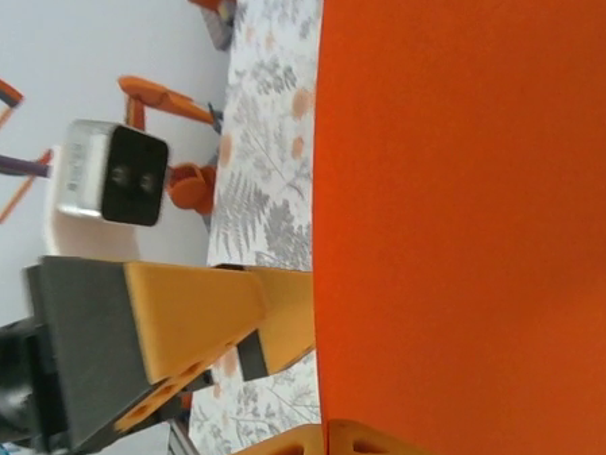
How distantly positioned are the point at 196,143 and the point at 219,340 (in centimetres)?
58.1

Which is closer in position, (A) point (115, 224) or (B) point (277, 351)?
(A) point (115, 224)

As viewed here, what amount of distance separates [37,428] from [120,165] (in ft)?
0.364

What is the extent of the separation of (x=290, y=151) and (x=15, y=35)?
1.154 ft

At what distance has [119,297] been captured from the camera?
157 millimetres

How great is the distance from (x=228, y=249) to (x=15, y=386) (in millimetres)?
384

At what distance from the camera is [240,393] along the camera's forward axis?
554mm

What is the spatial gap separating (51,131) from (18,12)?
0.128 m

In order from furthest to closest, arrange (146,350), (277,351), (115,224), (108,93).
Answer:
(108,93) > (277,351) > (115,224) > (146,350)

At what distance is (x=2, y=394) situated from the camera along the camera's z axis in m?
0.232

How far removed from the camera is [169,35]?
67.7cm

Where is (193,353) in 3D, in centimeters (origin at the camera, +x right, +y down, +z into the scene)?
(-3.2, 3.7, 15.6)

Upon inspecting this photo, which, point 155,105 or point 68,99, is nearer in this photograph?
point 68,99

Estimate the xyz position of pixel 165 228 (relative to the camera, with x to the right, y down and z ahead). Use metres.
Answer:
(-0.180, 0.003, 0.708)

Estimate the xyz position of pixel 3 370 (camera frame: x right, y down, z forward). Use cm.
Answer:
(-13.0, 6.3, 23.3)

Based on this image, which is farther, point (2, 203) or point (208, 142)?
point (208, 142)

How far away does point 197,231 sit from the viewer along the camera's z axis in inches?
28.69

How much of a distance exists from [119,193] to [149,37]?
0.496 metres

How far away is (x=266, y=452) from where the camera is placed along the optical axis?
7.8 centimetres

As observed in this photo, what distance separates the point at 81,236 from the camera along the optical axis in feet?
0.754

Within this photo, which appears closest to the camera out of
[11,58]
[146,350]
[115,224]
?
[146,350]

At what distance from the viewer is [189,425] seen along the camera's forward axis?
701 millimetres

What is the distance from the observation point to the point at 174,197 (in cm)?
70.9
